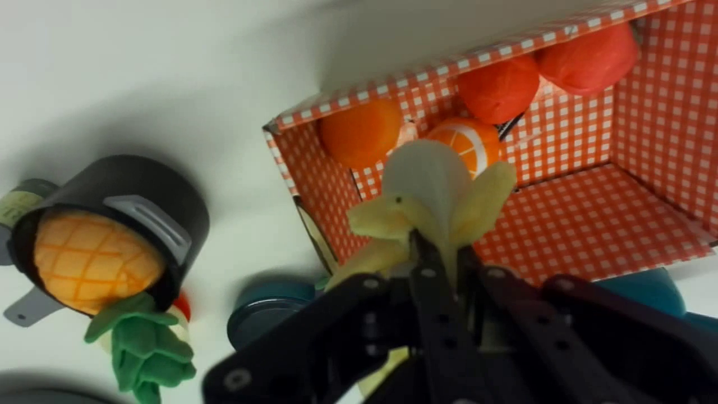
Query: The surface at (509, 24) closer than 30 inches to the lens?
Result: Yes.
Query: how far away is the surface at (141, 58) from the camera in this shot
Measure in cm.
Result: 29.8 centimetres.
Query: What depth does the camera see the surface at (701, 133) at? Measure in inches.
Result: 10.0 inches.
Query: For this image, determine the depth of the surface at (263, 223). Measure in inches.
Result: 15.0 inches.
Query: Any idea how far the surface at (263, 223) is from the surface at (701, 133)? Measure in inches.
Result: 13.0 inches.
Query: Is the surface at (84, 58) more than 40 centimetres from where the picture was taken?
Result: No.
